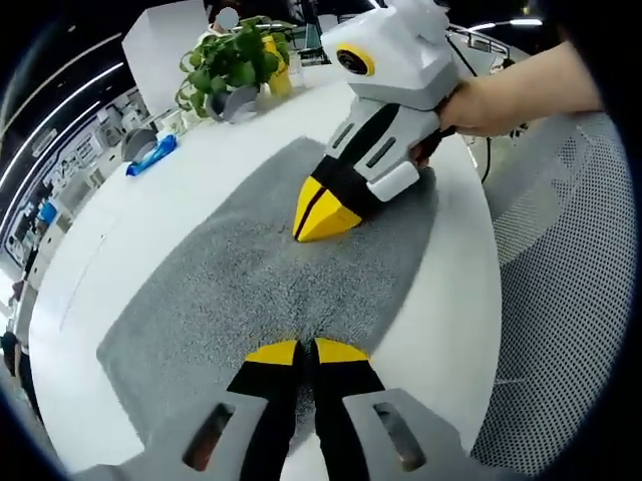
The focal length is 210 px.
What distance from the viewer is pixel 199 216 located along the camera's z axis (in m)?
0.224

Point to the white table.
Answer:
(130, 220)

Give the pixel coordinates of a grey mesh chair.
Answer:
(562,301)

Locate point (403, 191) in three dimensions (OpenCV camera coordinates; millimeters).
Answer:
(88, -51, 190)

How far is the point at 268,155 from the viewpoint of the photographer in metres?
0.280

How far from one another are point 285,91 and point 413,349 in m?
0.654

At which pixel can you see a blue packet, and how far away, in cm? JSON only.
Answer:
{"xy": [152, 155], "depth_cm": 40.2}

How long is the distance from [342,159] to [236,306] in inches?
5.07

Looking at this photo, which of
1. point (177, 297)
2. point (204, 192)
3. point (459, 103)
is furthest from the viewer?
point (204, 192)

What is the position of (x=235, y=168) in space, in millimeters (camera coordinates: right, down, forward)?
(-112, -108, 276)

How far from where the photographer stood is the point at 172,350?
0.376ft

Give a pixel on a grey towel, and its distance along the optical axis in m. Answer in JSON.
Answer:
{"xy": [221, 291], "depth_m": 0.142}

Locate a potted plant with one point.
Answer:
(226,65)

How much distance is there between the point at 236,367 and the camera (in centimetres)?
10.6

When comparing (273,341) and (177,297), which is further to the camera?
(177,297)

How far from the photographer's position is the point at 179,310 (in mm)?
132

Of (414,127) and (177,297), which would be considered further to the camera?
(177,297)

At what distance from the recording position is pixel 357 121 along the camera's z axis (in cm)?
14.2

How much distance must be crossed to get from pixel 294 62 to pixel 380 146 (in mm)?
611

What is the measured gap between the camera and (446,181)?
19.7 centimetres

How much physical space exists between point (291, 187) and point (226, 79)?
0.452 m

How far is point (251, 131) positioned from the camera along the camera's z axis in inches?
14.24
